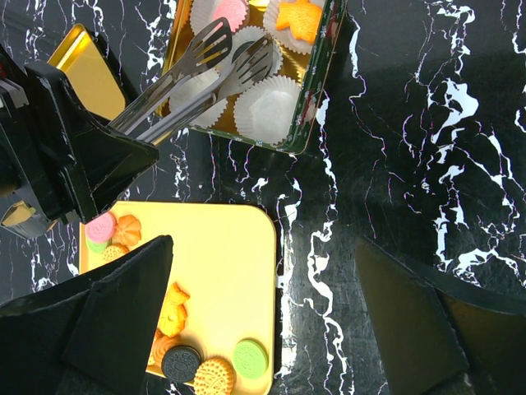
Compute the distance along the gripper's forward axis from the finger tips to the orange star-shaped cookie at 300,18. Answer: about 10.4in
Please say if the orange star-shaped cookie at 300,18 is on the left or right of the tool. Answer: right
